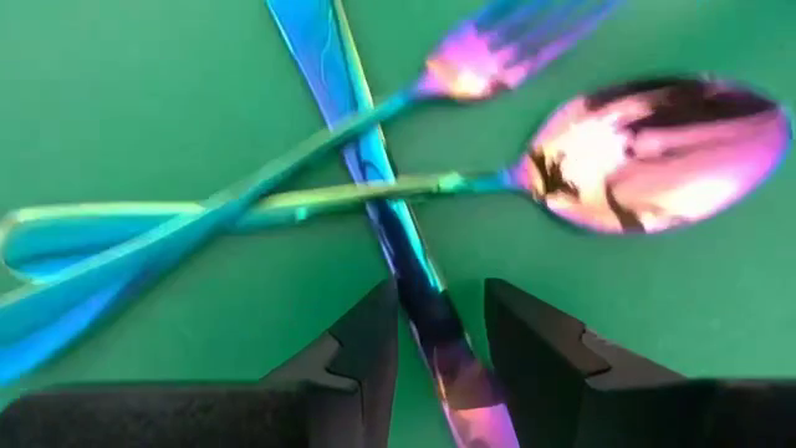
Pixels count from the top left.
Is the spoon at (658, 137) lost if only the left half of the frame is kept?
yes
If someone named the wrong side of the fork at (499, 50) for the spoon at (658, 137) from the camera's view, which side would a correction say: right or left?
right
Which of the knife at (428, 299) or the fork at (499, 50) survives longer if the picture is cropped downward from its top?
the knife
